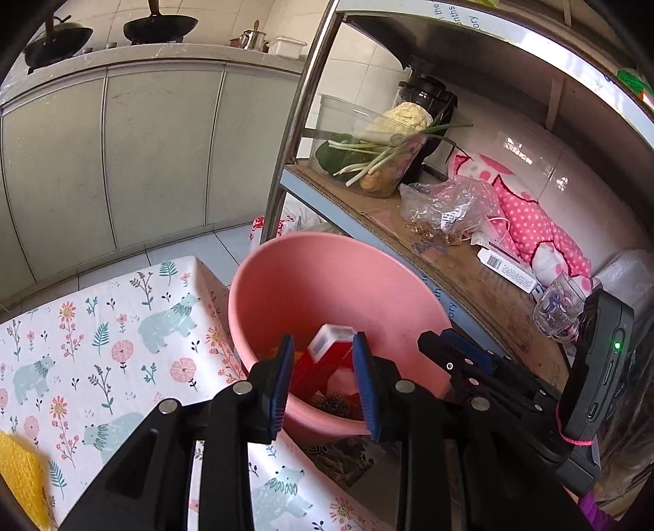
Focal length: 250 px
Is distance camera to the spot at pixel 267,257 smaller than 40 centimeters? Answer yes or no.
yes
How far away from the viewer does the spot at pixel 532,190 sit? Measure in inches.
Estimated at 17.6 inches.
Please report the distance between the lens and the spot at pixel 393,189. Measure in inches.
About 18.2 inches.
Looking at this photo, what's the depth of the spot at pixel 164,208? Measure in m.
0.768 meters or so.
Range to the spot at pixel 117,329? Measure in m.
Somewhere near 0.163 meters.
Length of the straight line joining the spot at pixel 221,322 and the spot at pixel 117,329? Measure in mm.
That's roughly 103 millimeters.
